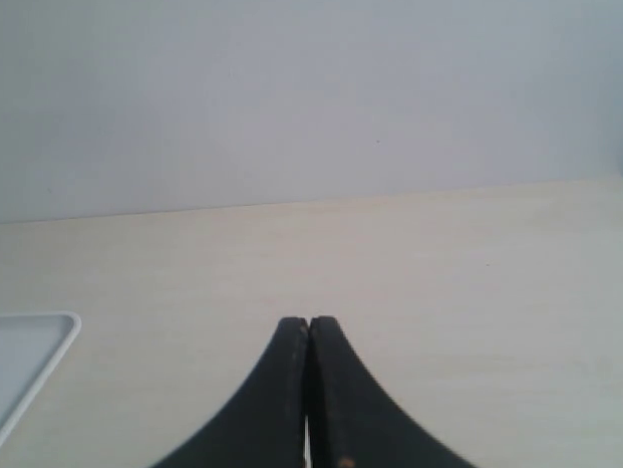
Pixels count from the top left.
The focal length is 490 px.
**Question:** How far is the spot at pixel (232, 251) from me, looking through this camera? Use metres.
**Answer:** 0.581m.

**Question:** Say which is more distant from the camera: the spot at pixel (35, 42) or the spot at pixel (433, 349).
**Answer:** The spot at pixel (35, 42).

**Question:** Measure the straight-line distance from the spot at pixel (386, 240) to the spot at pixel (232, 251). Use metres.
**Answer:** 0.181m.

